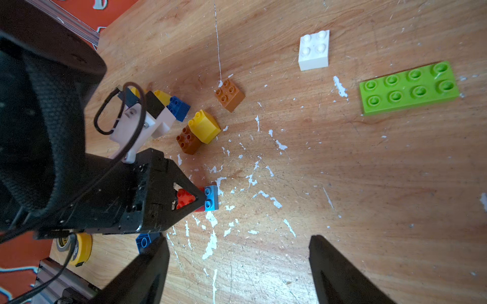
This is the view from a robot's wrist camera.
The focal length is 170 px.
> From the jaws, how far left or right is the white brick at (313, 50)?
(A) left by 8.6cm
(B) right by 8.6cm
(B) right by 8.6cm
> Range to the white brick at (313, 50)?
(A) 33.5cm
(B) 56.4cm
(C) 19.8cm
(C) 19.8cm
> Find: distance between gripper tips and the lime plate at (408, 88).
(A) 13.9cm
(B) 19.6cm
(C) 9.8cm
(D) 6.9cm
(B) 19.6cm
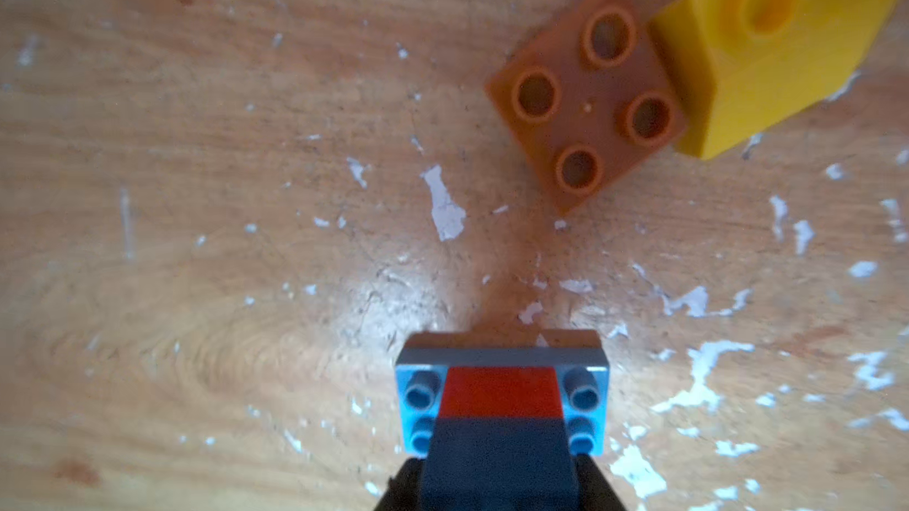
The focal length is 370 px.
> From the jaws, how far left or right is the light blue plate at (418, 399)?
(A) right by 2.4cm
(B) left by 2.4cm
(B) left by 2.4cm
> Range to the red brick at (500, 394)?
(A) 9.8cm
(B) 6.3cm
(A) 9.8cm
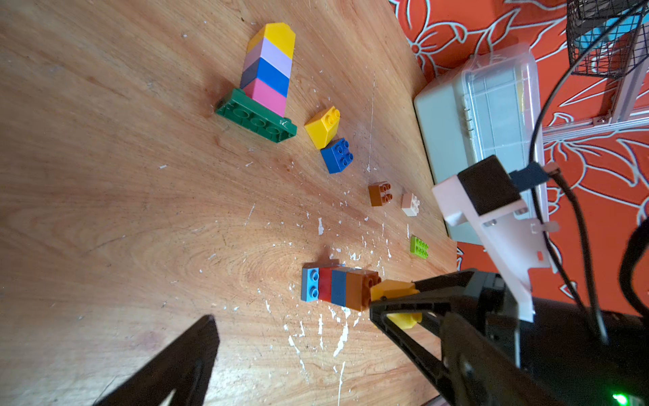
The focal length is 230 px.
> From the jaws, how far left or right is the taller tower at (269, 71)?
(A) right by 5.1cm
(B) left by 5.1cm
(B) left by 5.1cm
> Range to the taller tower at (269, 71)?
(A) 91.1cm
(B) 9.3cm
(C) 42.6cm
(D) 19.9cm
(D) 19.9cm
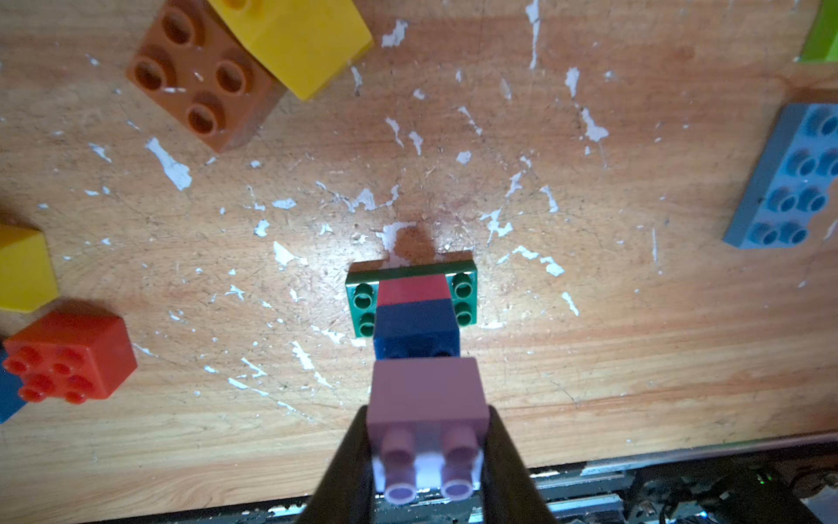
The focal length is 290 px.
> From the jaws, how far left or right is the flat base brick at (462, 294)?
right by 1.9cm
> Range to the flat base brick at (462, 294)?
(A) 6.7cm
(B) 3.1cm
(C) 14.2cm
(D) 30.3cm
(C) 14.2cm
